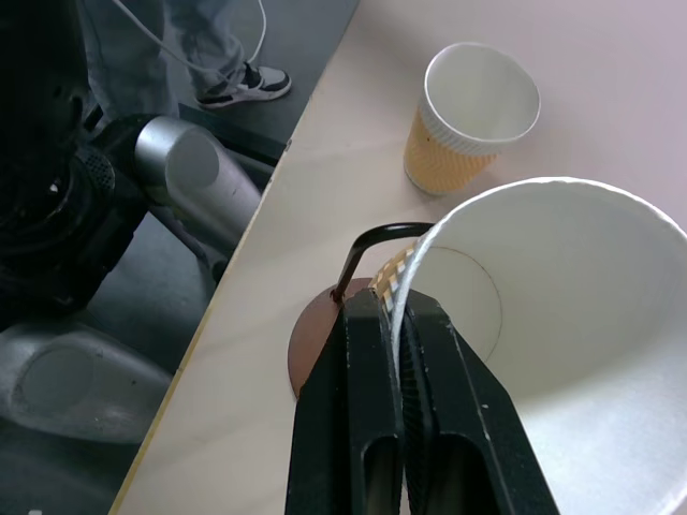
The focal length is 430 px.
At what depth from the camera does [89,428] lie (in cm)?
39.9

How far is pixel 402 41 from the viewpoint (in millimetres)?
372

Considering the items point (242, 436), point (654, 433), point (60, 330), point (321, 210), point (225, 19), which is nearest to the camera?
point (654, 433)

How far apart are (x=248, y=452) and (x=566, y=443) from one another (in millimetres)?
197

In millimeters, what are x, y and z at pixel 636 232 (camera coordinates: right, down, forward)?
(65, -6, 91)

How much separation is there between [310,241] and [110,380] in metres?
0.256

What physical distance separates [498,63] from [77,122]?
27.6 centimetres

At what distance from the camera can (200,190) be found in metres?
0.456

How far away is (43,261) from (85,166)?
0.082 m

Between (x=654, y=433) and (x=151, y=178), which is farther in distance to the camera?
(x=151, y=178)

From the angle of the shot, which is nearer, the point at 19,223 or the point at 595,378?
the point at 595,378

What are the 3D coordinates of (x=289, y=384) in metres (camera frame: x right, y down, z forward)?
(-0.032, 0.081, 0.272)

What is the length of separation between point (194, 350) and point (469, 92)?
25.4cm

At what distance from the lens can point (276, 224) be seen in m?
0.305

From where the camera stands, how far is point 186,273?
1017 millimetres

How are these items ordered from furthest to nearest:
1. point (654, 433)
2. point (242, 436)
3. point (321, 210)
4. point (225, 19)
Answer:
point (225, 19)
point (321, 210)
point (242, 436)
point (654, 433)

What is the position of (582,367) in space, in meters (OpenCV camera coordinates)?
(0.072, 0.032, 0.124)

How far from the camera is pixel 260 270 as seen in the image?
29.3 centimetres

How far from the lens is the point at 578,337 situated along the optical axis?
0.414 feet

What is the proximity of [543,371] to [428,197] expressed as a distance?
0.209m

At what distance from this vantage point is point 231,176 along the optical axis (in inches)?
19.20

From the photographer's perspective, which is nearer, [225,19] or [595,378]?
[595,378]

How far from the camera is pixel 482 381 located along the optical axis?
6.5cm
